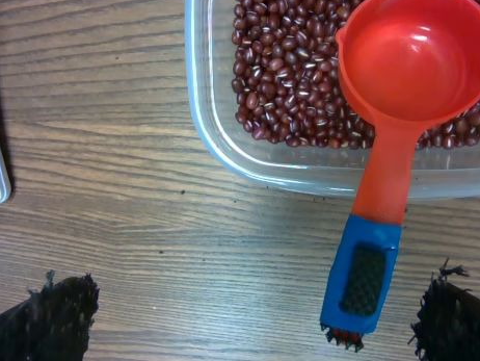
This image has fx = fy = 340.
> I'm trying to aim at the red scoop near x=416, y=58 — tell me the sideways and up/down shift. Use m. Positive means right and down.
0.07, -0.05
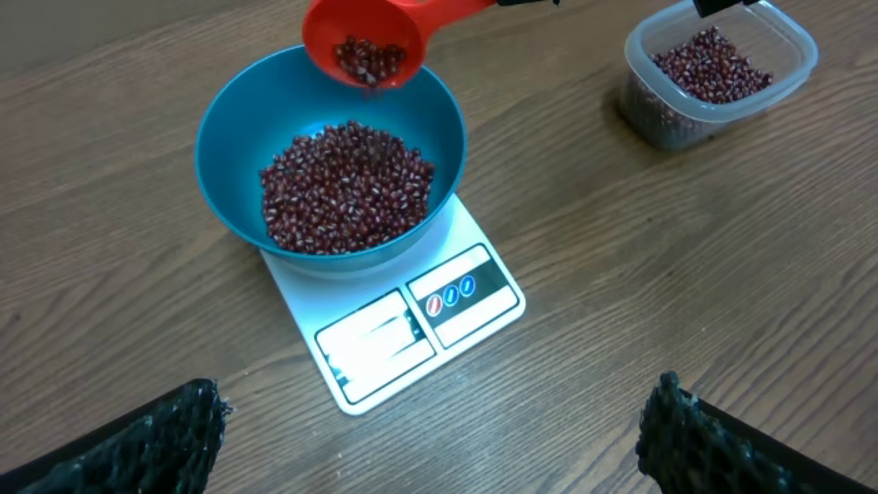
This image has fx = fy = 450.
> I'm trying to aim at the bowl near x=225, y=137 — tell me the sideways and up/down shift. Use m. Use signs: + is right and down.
-0.14, -0.01
